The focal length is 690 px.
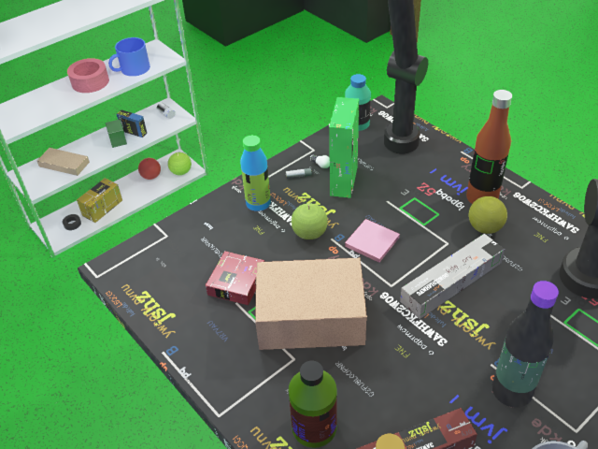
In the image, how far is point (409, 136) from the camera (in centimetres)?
139.1

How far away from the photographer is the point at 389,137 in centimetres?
139.4

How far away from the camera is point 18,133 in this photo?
191.8 cm

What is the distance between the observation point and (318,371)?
34.79 inches

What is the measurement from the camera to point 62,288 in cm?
213.1

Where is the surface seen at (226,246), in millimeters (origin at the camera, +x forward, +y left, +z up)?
(1245, 130, -40)

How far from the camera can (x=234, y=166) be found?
250.7 centimetres

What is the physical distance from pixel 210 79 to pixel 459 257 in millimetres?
1984

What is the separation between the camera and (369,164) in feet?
4.556

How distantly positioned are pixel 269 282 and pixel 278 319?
0.073 meters

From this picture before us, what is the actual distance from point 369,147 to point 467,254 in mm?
368

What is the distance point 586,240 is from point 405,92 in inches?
17.25

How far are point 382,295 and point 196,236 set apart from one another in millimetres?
359

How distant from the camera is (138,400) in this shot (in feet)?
6.053

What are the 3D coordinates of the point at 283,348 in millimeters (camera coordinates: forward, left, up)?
(1084, 24, -194)

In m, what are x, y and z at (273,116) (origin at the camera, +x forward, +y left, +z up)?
(2.708, 0.100, 0.423)

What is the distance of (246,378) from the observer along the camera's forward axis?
41.35 inches
